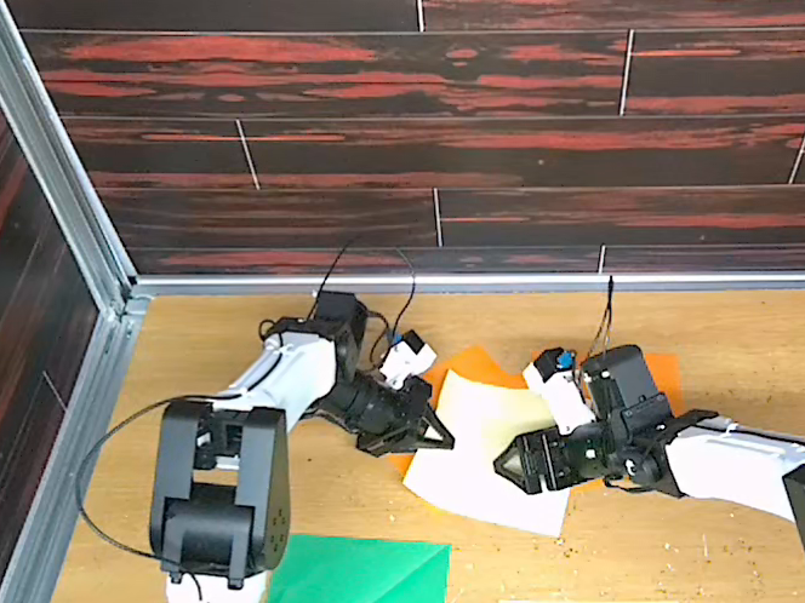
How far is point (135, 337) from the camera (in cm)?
120.0
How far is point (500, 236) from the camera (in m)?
1.213
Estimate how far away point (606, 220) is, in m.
1.185
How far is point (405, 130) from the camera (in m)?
1.062
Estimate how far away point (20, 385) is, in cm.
102.8
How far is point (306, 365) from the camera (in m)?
0.800
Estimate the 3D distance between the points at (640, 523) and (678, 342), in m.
0.284
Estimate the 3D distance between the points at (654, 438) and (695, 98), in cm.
44.1
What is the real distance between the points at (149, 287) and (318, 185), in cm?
32.6
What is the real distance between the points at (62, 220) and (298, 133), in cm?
33.4
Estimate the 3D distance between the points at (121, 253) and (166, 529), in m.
0.691
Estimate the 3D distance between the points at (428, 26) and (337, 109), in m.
0.156
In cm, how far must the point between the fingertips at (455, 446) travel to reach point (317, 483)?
16.7
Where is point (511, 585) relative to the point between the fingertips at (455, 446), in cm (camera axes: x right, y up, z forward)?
6.5, -14.1, -10.6
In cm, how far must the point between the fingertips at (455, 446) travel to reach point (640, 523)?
23.5
